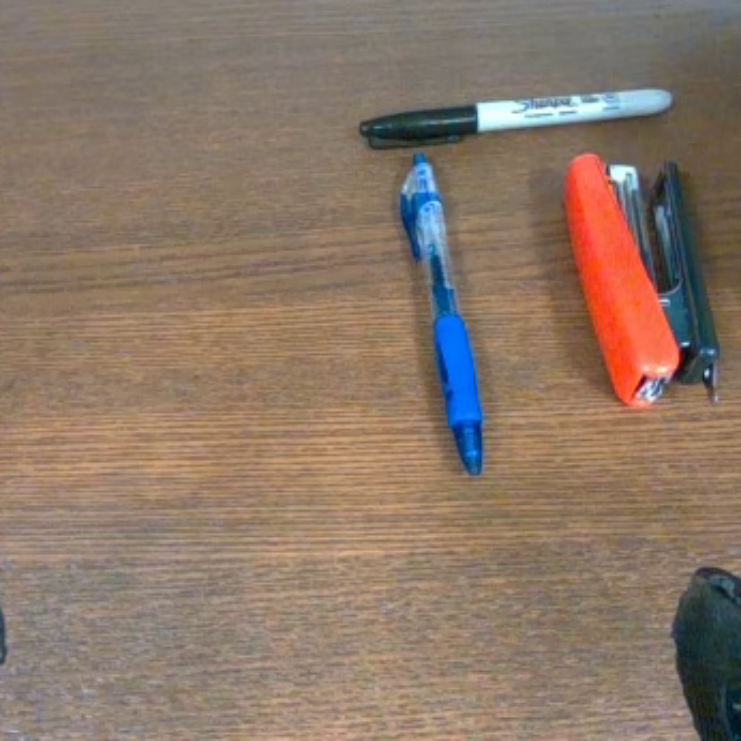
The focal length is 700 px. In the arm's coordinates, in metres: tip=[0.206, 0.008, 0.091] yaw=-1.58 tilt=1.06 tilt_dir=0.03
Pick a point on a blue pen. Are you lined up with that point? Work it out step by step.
Blue pen: at (422, 213)
Spot straight below the gripper: (367, 714)
Error right in the picture ≈ 0.023 m
Error up in the picture ≈ 0.174 m
Picture right, in the arm's axes = (cos(yaw), sin(yaw)) = (cos(-1.58), sin(-1.58)) = (-0.009, -1.000)
Picture up, in the arm's axes = (-sin(yaw), cos(yaw)) = (1.000, -0.009)
Move = error right * picture right + error up * picture up = 0.023 * (-0.009, -1.000) + 0.174 * (1.000, -0.009) = (0.174, -0.025) m
New position = tip + move = (0.206, 0.008) + (0.174, -0.025) = (0.380, -0.017) m
Length of the move = sqrt(0.174^2 + (-0.025)^2) = 0.176 m
Lined up (within 0.02 m)? 0.176 >= 0.02, so no
